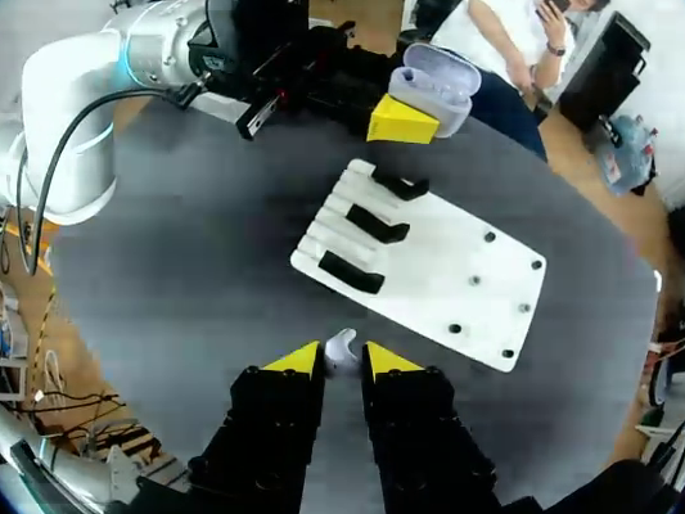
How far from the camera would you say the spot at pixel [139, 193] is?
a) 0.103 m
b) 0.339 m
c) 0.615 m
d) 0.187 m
b)
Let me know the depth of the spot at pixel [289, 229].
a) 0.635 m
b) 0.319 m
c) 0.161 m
b)
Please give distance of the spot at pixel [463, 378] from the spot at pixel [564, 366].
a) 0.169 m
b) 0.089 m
a)
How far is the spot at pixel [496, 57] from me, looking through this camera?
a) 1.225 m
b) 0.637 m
b)
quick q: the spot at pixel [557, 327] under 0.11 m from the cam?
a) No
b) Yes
a)
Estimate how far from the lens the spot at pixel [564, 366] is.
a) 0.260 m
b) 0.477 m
a)
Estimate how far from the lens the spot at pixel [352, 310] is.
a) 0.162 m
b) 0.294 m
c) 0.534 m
b)
